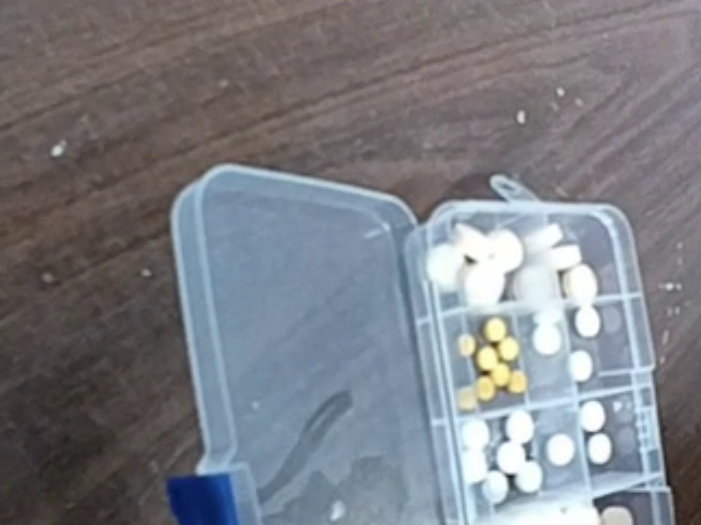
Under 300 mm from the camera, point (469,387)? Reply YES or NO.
YES
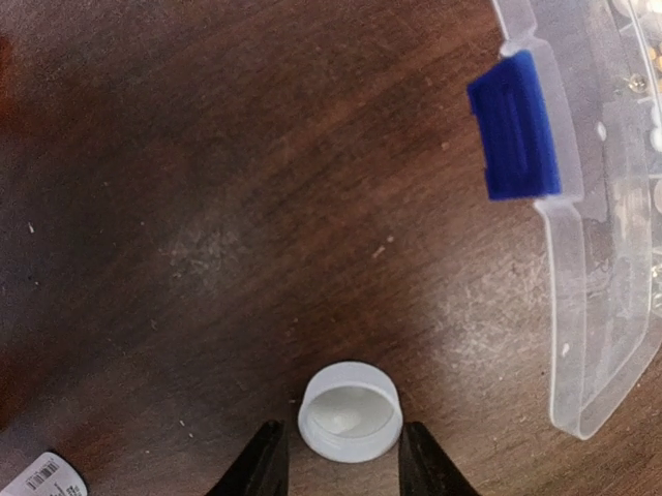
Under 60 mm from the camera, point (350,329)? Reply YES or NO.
NO
